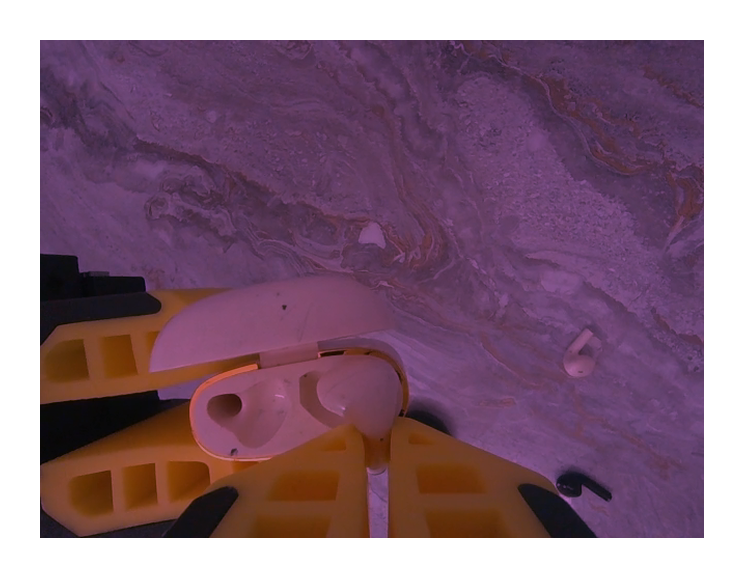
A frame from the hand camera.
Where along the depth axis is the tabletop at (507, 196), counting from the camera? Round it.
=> 0.27 m.
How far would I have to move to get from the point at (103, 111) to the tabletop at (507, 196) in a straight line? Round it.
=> 0.38 m.
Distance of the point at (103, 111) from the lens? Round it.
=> 0.38 m.
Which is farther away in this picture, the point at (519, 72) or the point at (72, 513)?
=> The point at (519, 72).
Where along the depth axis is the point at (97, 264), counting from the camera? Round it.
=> 0.40 m.
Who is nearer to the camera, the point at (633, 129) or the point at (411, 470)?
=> The point at (411, 470).
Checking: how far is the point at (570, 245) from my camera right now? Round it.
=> 0.26 m.
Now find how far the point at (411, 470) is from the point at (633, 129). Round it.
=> 0.27 m.
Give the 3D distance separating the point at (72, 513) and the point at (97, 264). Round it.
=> 0.37 m.
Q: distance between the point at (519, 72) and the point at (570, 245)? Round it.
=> 0.12 m.
